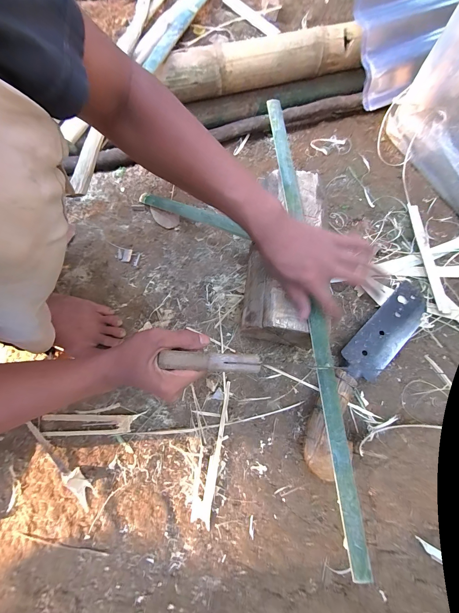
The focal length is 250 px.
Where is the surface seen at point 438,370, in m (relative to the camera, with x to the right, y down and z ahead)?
(0.365, 0.111, 0.433)

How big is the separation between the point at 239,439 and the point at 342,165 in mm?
639

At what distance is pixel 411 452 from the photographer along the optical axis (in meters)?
0.39

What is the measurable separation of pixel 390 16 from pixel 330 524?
3.085 feet

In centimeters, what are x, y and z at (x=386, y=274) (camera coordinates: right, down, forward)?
(31.2, -6.2, 49.4)

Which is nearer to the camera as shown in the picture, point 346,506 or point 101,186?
point 346,506

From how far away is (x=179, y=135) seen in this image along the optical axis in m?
0.26

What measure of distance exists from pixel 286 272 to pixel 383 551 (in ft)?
1.38

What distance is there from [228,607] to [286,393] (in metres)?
0.29

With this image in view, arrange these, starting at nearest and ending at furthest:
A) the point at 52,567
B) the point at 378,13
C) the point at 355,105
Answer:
1. the point at 52,567
2. the point at 378,13
3. the point at 355,105

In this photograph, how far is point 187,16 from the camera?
0.54 metres

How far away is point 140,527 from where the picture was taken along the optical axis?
376 mm

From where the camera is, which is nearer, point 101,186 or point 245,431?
point 245,431

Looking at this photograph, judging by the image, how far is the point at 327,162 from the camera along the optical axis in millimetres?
603

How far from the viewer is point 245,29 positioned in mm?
578

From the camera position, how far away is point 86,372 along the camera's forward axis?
278 mm

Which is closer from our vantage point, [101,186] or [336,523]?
[336,523]

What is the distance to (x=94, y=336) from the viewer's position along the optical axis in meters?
0.43

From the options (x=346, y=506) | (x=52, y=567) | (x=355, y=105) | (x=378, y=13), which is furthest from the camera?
(x=355, y=105)

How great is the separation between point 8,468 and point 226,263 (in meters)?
0.50

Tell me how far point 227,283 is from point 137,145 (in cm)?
27.6

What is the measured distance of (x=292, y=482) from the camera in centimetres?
38.4

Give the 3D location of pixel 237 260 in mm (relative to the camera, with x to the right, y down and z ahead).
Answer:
(16, -94, 513)
